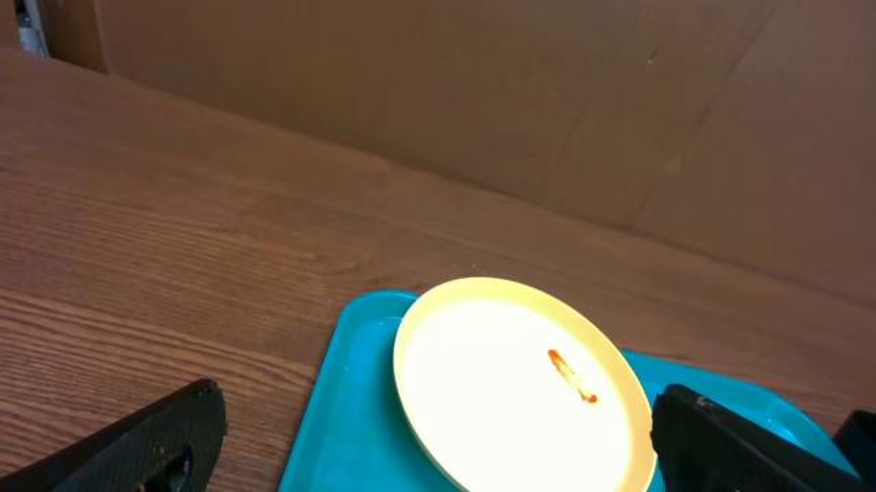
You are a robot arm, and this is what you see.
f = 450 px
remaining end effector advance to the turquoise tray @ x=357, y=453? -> ~4.1 inches.
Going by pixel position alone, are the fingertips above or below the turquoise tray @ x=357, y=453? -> Above.
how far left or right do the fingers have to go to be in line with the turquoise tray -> 1.8 inches to the left.
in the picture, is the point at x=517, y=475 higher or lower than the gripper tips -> Lower.
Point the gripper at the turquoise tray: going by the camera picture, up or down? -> Down.
